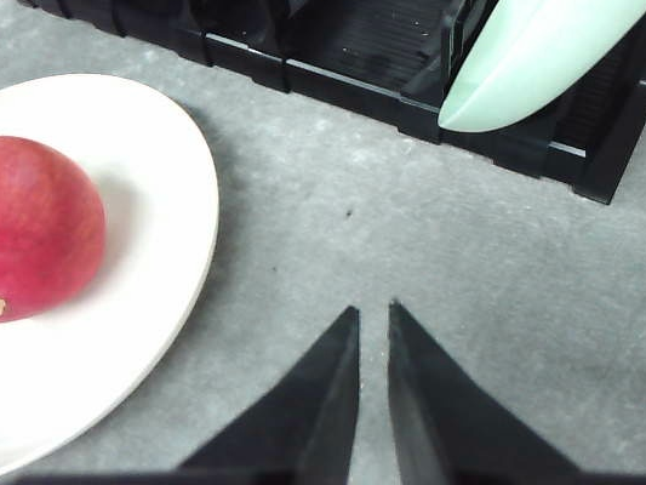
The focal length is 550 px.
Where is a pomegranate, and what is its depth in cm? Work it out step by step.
Pixel: (30, 229)
Opposite edges: (40, 143), (40, 312)
Apparent span = 312 - 143 = 169 px
True span ≈ 7.1 cm
Depth = focal length × true span / apparent span = 550 × 7.1 / 169 = 23.1 cm
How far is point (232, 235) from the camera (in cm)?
26.8
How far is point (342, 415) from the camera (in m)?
0.092
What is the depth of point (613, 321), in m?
0.223
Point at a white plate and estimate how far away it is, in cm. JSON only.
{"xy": [158, 206], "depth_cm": 27.6}
